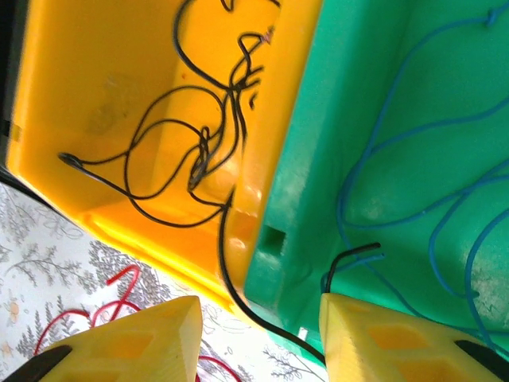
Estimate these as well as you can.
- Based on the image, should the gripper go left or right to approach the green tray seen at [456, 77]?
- right
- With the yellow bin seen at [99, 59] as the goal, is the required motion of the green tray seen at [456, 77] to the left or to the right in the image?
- left
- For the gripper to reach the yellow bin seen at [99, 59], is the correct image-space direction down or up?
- up
